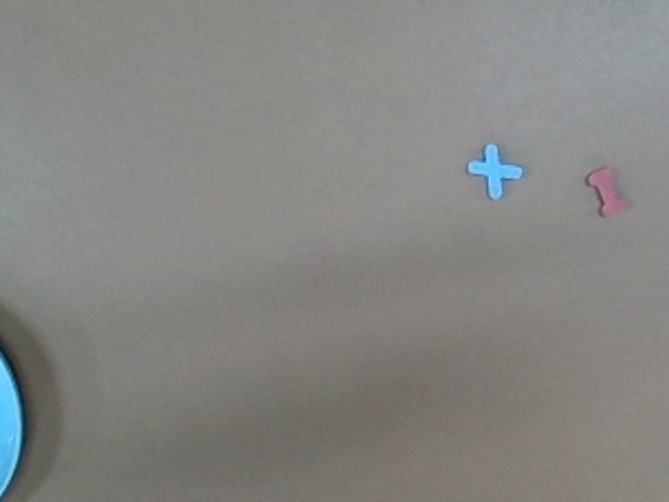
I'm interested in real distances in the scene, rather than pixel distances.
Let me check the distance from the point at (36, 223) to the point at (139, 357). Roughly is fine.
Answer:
124 millimetres
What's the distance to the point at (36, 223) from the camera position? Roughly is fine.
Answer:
666 millimetres
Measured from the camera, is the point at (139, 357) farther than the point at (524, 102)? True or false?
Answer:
true
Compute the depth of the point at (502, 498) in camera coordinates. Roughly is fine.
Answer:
620 millimetres
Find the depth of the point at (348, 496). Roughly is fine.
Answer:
645 millimetres
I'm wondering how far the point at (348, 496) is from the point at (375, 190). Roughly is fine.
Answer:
231 millimetres
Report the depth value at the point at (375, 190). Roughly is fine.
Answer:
607 millimetres
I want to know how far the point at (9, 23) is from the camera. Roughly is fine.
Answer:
646 millimetres
